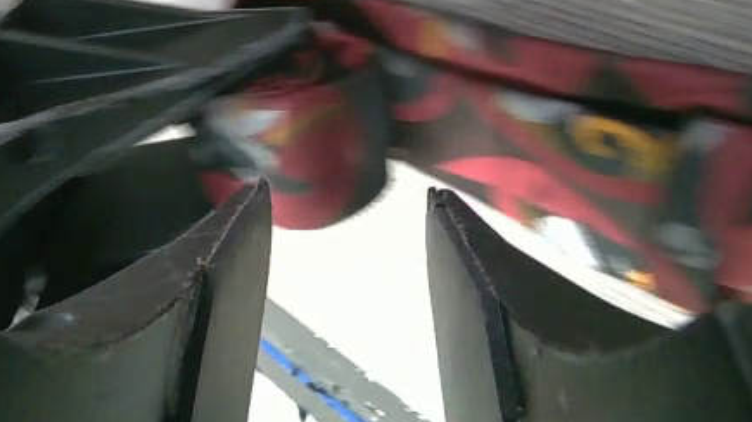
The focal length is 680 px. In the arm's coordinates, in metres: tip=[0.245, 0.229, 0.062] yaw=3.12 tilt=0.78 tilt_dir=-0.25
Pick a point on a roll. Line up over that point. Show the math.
Roll: at (312, 158)
Spot straight below the gripper: (444, 124)
Error right in the picture ≈ -0.023 m
Error up in the picture ≈ -0.009 m
Picture right, in the arm's axes = (cos(yaw), sin(yaw)) = (cos(3.12), sin(3.12)) = (-1.000, 0.022)
Picture up, in the arm's axes = (-sin(yaw), cos(yaw)) = (-0.022, -1.000)
Move = error right · picture right + error up · picture up = -0.023 · (-1.000, 0.022) + (-0.009) · (-0.022, -1.000) = (0.023, 0.008) m
New position = tip + move = (0.245, 0.229) + (0.023, 0.008) = (0.268, 0.237) m
Distance to move = √(0.023² + 0.008²) = 0.024 m
Lined up to begin with (within 0.02 m)? 0.024 ≥ 0.02, so no
